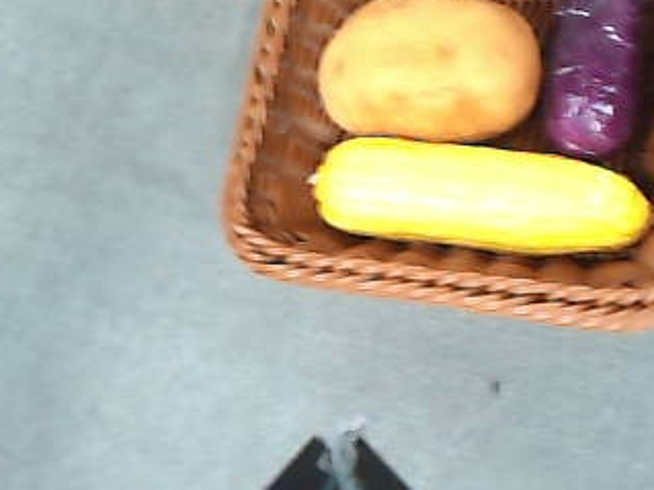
Depth of the corn cob at (482,199) from the viewer? Round it.
=> 35 cm from the camera.
What's the camera depth reading for the potato at (427,66)? Round it.
=> Its depth is about 35 cm.
Depth reading at the eggplant at (611,3)? Round it.
=> That's 35 cm.
